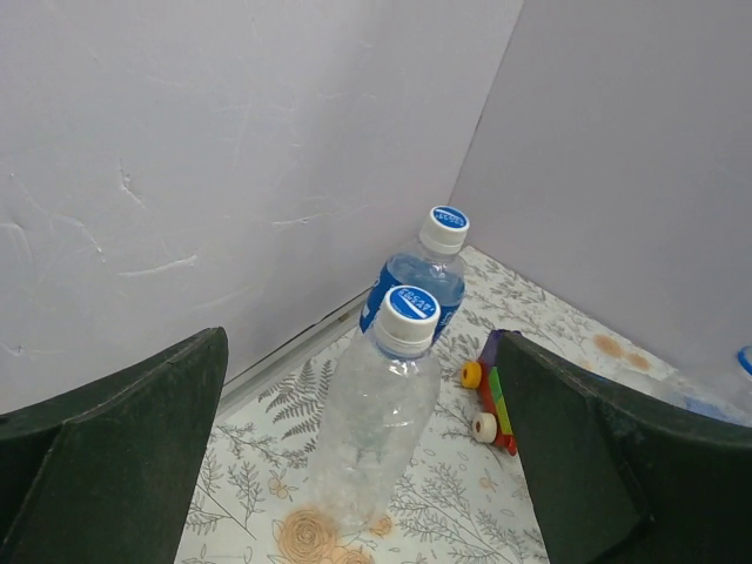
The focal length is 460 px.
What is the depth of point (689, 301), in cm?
56.2
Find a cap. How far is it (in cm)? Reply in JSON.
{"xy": [444, 228], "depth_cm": 31.2}
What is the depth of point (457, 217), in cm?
32.3
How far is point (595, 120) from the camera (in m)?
0.55
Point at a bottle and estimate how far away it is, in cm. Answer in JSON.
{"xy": [384, 384], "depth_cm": 28.2}
